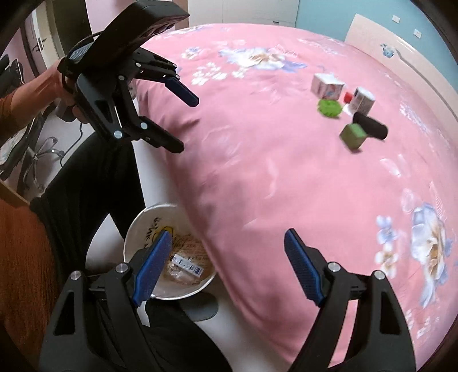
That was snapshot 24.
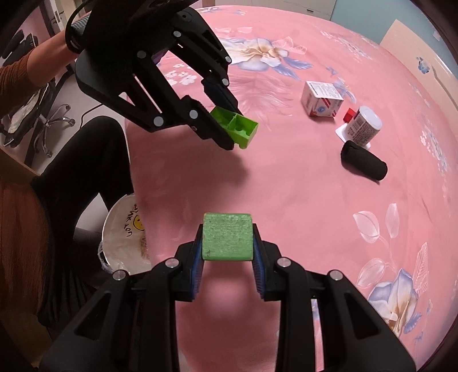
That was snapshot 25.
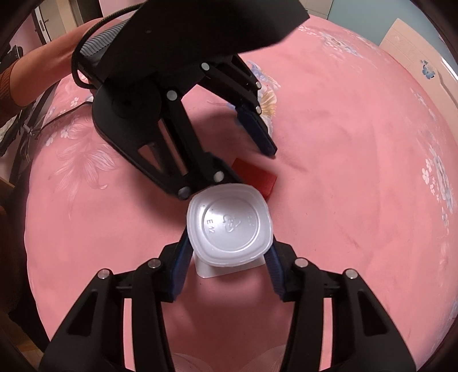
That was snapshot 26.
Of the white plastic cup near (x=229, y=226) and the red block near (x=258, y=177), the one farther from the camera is the red block.
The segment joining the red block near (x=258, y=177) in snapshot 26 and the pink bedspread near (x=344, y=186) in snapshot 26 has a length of 10.1 centimetres.
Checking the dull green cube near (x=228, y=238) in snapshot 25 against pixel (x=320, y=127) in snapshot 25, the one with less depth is the dull green cube near (x=228, y=238) in snapshot 25.
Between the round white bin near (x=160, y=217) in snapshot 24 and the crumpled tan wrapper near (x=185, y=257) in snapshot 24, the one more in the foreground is the round white bin.
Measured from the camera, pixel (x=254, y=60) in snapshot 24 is 34.8 centimetres away.
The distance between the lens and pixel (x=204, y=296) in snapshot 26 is 11.9 centimetres.
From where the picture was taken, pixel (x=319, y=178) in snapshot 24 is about 18.2 centimetres away.
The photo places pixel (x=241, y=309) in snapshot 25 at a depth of 14.2 centimetres.
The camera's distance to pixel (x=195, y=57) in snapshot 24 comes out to 36.5 centimetres.
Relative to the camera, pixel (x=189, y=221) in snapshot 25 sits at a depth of 17.6 centimetres.
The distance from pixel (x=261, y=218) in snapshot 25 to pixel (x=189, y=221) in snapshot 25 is 7.4 centimetres.
